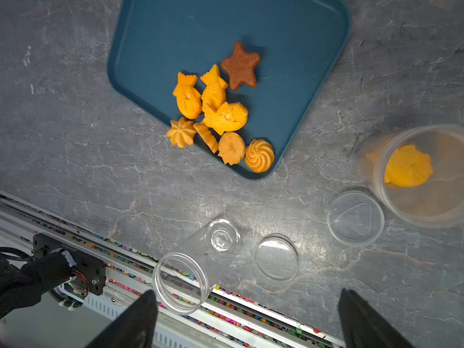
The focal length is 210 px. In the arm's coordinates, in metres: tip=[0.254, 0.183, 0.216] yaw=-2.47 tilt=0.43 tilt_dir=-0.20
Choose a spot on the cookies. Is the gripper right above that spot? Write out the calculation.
Cookies: at (220, 107)
Where the gripper would land: (291, 202)
Error right in the picture ≈ -0.090 m
Error up in the picture ≈ 0.116 m
Picture right, in the arm's axes = (cos(yaw), sin(yaw)) = (cos(-2.47), sin(-2.47)) = (-0.783, -0.622)
Picture up, in the arm's axes = (-sin(yaw), cos(yaw)) = (0.622, -0.783)
Move = error right × picture right + error up × picture up = -0.090 × (-0.783, -0.622) + 0.116 × (0.622, -0.783) = (0.143, -0.035) m
Target = tip + move = (0.254, 0.183) + (0.143, -0.035) = (0.397, 0.148) m
Distance to move = √(0.143² + (-0.035)²) = 0.147 m
Lined up (within 0.02 m)? 0.147 ≥ 0.02, so no
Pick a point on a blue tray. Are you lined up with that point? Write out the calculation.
Blue tray: at (173, 30)
Where the gripper would land: (291, 202)
Error right in the picture ≈ -0.173 m
Error up in the picture ≈ 0.224 m
Picture right, in the arm's axes = (cos(yaw), sin(yaw)) = (cos(-2.47), sin(-2.47)) = (-0.783, -0.622)
Picture up, in the arm's axes = (-sin(yaw), cos(yaw)) = (0.622, -0.783)
Move = error right × picture right + error up × picture up = -0.173 × (-0.783, -0.622) + 0.224 × (0.622, -0.783) = (0.275, -0.068) m
Target = tip + move = (0.254, 0.183) + (0.275, -0.068) = (0.529, 0.115) m
Distance to move = √(0.275² + (-0.068)²) = 0.283 m
Lined up (within 0.02 m)? 0.283 ≥ 0.02, so no
